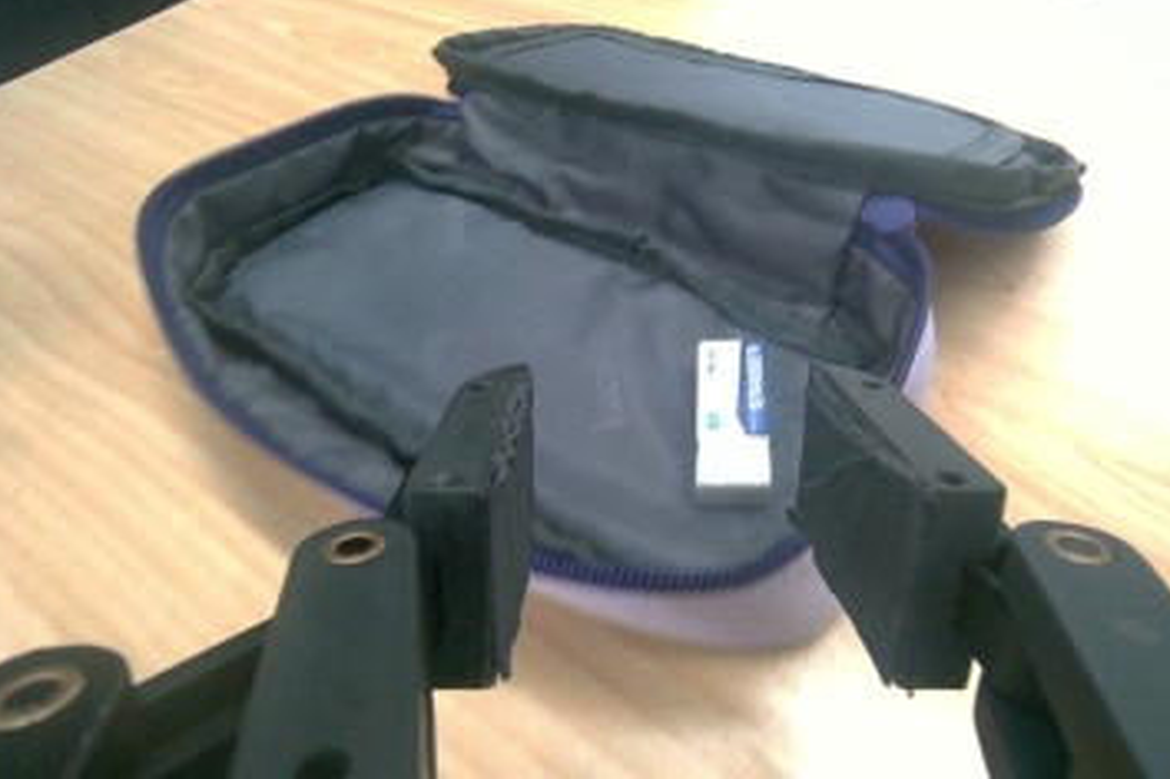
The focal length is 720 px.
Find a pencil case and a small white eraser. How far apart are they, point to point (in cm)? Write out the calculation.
Pencil case: pixel (654, 193), depth ≈ 22.9 cm
Small white eraser: pixel (734, 422), depth ≈ 17.2 cm
Offset in the image plane ≈ 7.1 cm
Depth offset = 22.9 − 17.2 = 5.7 cm
Straight-line distance = √(offset in the image plane² + depth offset²) = √(7.1² + 5.7²) = 9.1 cm
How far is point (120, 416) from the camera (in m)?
0.22
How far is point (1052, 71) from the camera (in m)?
0.29
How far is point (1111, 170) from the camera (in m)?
0.24
